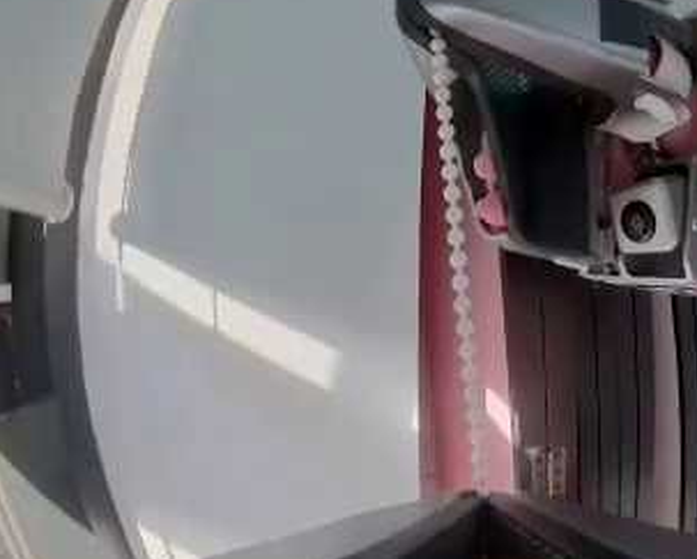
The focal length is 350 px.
lens-to-point at (693, 169) distance: 85 millimetres.
depth reading for the point at (364, 263): 228 millimetres.
more remote of the point at (663, 314) and the point at (633, 56): The point at (663, 314).
the point at (203, 226)/the point at (424, 532) closer to camera: The point at (424, 532).
